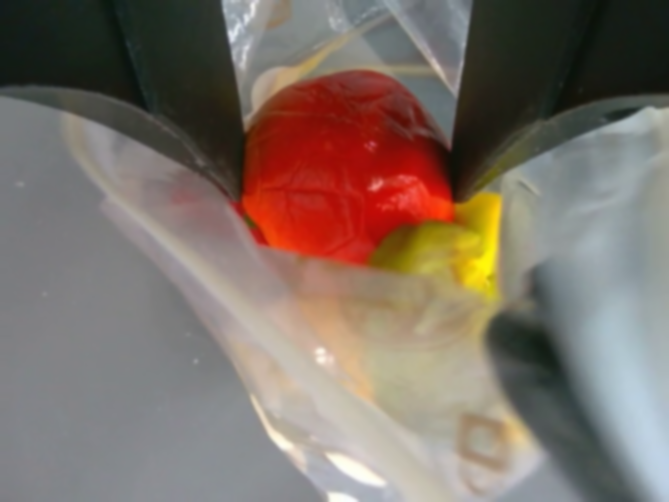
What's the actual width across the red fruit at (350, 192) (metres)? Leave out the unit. 0.065
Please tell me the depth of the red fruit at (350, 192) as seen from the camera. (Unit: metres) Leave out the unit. 0.120
